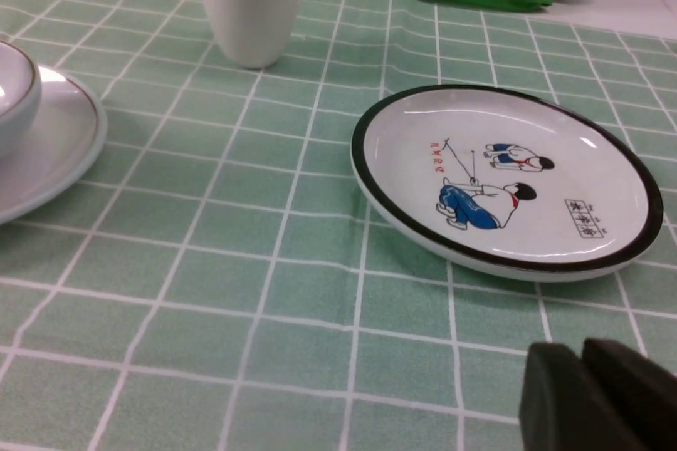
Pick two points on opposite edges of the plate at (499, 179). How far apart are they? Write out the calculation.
True span ≈ 19.1 cm
Opposite edges: (351, 142), (660, 224)
Span in pixels = √((660 - 351)² + (224 - 142)²) = 320 px
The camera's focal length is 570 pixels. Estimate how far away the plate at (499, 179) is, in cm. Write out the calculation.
Distance = focal length × true span / span in pixels = 570 × 19.1 / 320 = 34.0 cm
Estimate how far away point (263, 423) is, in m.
0.238
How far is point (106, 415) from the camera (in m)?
0.233
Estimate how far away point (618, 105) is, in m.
0.488
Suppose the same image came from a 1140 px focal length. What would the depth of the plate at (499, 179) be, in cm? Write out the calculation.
Distance = focal length × true span / span in pixels = 1140 × 19.1 / 320 = 68.0 cm
